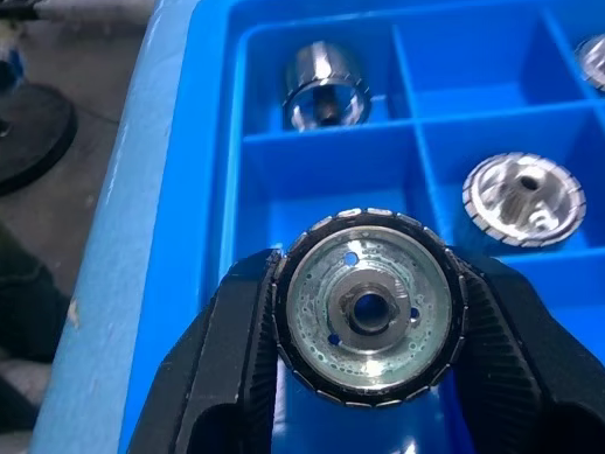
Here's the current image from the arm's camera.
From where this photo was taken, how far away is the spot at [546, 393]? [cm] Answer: 6.1cm
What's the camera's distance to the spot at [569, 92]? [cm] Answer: 15.3cm
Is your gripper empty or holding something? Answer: Holding something
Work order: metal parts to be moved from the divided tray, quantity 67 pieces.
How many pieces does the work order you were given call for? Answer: The work order calls for 67 pieces.
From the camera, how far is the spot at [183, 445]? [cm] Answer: 5.6cm
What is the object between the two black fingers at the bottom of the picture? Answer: A round metal part with a hole in its centre
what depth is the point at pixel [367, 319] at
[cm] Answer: 8.4cm
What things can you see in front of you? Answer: I can see a blue tray with compartments, several round metal parts and my black gripper fingers.
